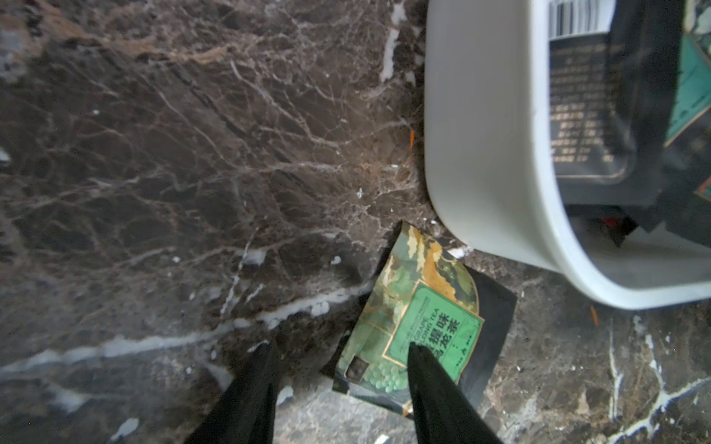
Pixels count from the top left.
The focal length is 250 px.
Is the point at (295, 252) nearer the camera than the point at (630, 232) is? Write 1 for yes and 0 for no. 1
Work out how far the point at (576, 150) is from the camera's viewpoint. approx. 102 mm
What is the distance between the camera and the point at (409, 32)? approx. 126 mm
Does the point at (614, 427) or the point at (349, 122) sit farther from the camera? the point at (614, 427)
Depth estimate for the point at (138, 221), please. approx. 89 mm
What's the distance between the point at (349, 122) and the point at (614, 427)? approx. 274 mm
